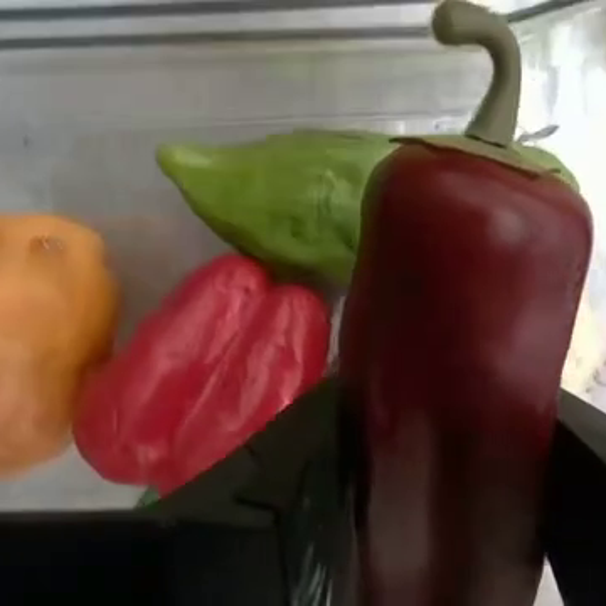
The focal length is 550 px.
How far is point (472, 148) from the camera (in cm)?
7.7
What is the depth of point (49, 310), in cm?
15.2
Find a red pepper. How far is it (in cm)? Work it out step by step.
Pixel: (223, 356)
Endpoints: (104, 476), (295, 285)
Span in the image = √((295 - 104)² + (476 - 285)²) = 270 px
True span ≈ 7.7 cm
Depth = focal length · true span / span in the image = 550 · 7.7 / 270 = 15.7 cm
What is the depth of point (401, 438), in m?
0.081
